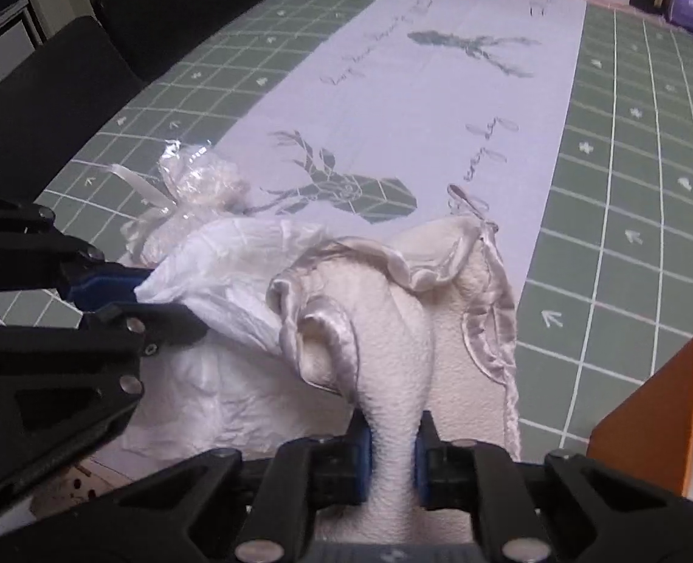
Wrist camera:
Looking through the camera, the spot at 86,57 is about 18 inches away.
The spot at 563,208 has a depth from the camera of 12 inches.
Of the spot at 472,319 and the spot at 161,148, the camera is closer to the spot at 472,319.
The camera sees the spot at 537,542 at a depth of 2 inches.
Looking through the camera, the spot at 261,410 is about 6 inches away.
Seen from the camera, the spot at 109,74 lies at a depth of 19 inches.
